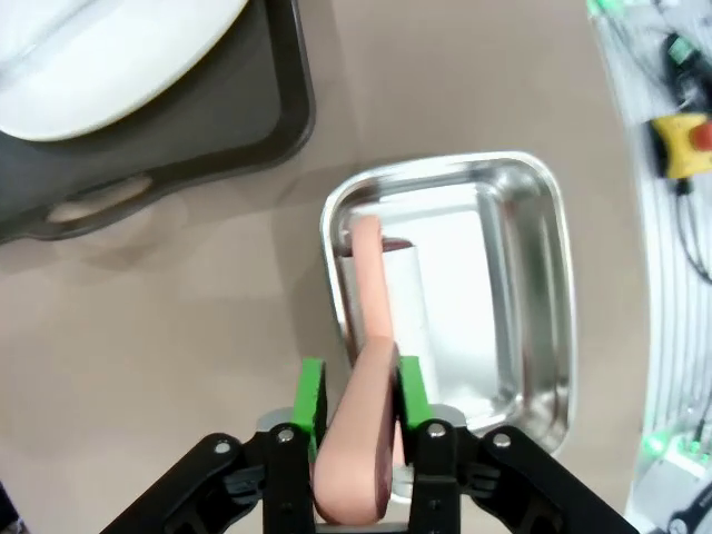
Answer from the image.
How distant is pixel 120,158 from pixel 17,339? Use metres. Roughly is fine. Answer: My estimate is 0.16 m.
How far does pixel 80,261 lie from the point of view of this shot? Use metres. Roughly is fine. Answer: It's 0.23 m away.
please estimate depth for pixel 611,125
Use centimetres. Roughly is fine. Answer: The camera is 25 cm from pixel 611,125.
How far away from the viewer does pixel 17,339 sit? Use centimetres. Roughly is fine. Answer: Close to 23 cm.
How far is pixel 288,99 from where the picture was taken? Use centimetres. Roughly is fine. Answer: About 22 cm.
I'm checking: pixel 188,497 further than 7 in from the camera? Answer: No
